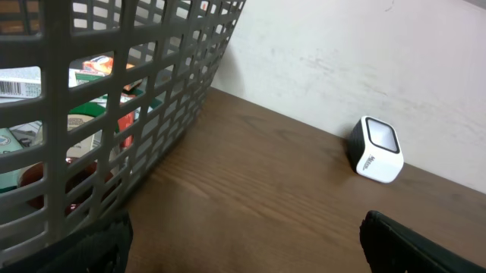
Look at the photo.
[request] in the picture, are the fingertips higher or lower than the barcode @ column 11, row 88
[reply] Lower.
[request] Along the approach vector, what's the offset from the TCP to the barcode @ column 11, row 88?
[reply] 8.0 inches.
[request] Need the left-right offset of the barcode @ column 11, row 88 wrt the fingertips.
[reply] Left by 10.5 inches.
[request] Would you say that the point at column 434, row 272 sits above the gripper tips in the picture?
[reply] No.
